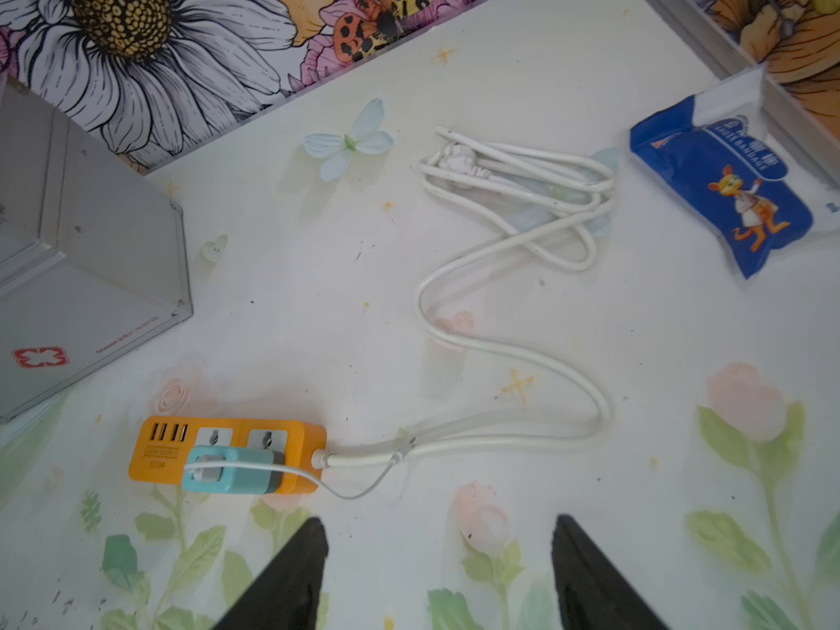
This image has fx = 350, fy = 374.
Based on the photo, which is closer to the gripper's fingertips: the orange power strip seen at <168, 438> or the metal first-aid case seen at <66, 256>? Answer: the orange power strip
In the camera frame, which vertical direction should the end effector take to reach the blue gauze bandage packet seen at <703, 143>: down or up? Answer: up
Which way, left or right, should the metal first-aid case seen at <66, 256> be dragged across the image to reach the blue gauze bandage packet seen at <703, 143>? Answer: right
